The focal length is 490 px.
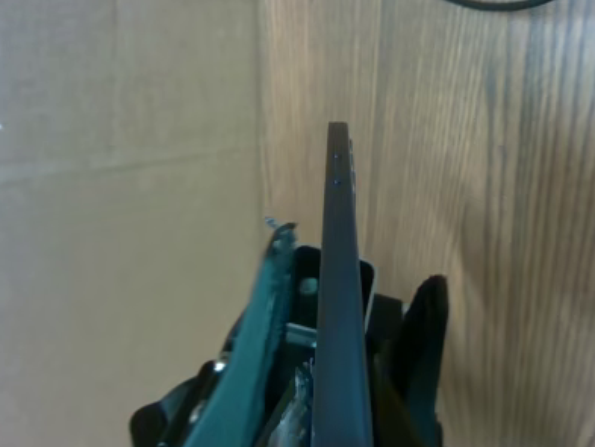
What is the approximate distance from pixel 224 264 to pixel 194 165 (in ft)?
0.392

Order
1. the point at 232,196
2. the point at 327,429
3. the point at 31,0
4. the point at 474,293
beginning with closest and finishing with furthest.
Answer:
the point at 327,429
the point at 474,293
the point at 31,0
the point at 232,196

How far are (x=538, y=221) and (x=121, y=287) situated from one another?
377 mm

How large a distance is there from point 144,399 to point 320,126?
35.0 cm

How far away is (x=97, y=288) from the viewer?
0.475 meters

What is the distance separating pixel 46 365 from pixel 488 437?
0.391 metres

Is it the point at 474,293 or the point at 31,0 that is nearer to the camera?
the point at 474,293

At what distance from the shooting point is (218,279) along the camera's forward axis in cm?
55.4

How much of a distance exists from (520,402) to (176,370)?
0.370 m

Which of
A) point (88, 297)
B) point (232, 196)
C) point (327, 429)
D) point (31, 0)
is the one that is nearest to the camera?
point (327, 429)

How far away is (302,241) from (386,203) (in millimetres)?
137

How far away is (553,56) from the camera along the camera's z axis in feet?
0.844

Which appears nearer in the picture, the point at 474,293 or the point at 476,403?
the point at 474,293

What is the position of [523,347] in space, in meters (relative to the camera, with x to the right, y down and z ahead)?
(0.156, 0.086, 0.324)

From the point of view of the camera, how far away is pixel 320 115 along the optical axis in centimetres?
43.4

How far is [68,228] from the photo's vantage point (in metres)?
0.440

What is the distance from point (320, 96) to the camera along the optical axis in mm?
427

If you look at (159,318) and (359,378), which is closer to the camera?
(359,378)

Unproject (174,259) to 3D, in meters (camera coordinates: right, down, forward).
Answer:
(-0.121, 0.036, 0.513)

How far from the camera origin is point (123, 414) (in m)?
0.542

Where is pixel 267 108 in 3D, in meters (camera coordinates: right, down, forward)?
(-0.029, -0.115, 0.496)

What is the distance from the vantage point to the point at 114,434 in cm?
54.4

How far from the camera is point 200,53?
451mm
